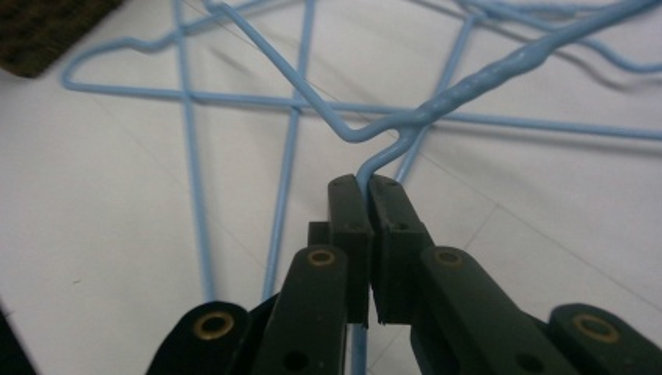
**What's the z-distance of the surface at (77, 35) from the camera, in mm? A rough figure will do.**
The depth is 239 mm.

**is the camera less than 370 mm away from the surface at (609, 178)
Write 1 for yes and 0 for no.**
1

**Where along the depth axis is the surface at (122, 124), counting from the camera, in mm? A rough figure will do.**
Roughly 210 mm.

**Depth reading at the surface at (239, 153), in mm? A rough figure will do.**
I'd say 188 mm.

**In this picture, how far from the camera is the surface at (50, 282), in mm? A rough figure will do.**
I'd estimate 180 mm.

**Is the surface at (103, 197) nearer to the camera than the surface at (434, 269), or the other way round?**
The surface at (434, 269).

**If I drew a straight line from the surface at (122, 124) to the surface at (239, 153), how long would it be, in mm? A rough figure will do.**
~85 mm

